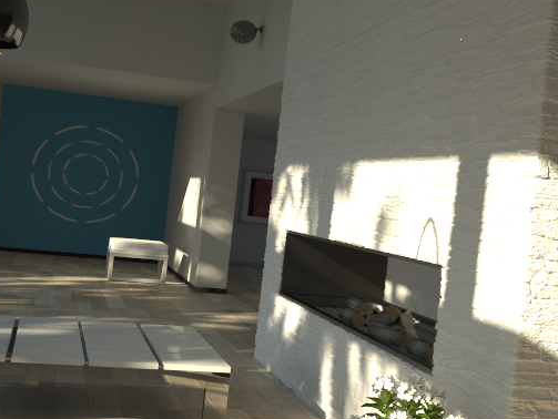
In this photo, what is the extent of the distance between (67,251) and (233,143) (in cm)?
405

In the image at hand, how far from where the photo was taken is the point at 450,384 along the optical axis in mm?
3414

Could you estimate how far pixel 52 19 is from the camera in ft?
33.3

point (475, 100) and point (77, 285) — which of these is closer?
point (475, 100)

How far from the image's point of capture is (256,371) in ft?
19.9

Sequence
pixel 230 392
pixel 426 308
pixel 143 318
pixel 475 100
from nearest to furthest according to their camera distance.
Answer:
pixel 475 100, pixel 230 392, pixel 143 318, pixel 426 308

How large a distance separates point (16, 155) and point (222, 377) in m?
9.73

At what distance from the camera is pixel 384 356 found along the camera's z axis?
13.5ft

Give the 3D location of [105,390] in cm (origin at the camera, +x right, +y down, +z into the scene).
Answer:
(-87, 92, 512)

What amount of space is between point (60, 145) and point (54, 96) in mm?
653

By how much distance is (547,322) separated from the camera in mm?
2988

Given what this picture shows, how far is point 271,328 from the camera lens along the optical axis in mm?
6189

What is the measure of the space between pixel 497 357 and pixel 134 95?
10378 millimetres

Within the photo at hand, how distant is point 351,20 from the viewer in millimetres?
5142

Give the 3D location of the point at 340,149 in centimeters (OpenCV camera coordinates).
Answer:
(32, -31, 509)

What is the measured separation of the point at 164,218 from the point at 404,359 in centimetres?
1020

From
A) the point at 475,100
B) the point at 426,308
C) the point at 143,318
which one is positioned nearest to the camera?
the point at 475,100

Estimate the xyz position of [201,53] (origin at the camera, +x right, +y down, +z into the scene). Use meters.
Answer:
(-0.81, -1.64, 10.46)

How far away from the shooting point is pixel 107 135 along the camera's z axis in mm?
13675

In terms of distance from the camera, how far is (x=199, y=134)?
37.8 feet

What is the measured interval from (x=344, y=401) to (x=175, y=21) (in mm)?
6612

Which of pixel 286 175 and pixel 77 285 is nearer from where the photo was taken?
pixel 286 175

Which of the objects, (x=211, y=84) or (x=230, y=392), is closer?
(x=230, y=392)
